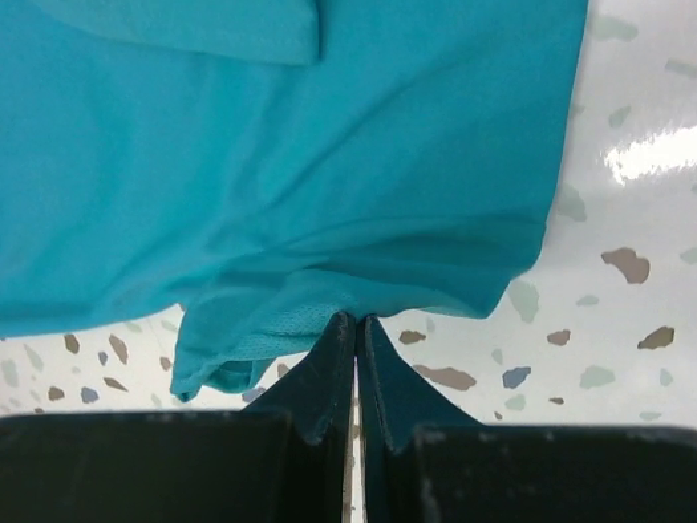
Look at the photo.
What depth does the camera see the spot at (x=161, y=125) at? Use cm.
Its depth is about 24.5 cm.
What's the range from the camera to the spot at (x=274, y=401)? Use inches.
The spot at (x=274, y=401) sits about 3.3 in away.
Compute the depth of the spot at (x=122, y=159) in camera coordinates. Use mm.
Around 260 mm.
